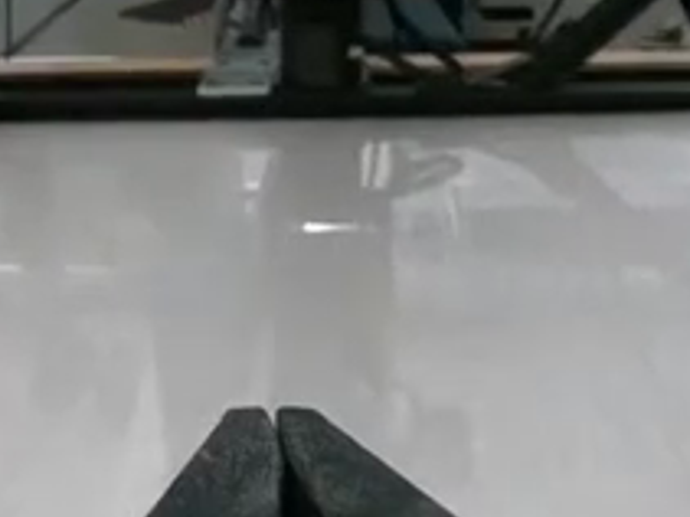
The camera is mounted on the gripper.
### For point (x=547, y=158) and point (x=688, y=266), which is farther from the camera? Tell me briefly.
Point (x=547, y=158) sits farther back.

### For point (x=220, y=57) and point (x=4, y=237), which is farther from the camera? Tell me briefly.
Point (x=220, y=57) sits farther back.

### For point (x=629, y=50) and point (x=11, y=142), which is farther from the camera? Tell me briefly.
Point (x=629, y=50) sits farther back.

### What's the camera's distance to point (x=541, y=125)? Tell me briefly.
It's roughly 705 mm from the lens.

### Could you tell me how far apart point (x=541, y=125) and point (x=220, y=57) really are? Tell me briefly.
About 240 mm.

### Judging from the image, how far is point (x=688, y=266) from point (x=4, y=237)? Tell me briefly.
Best guess: 339 mm.

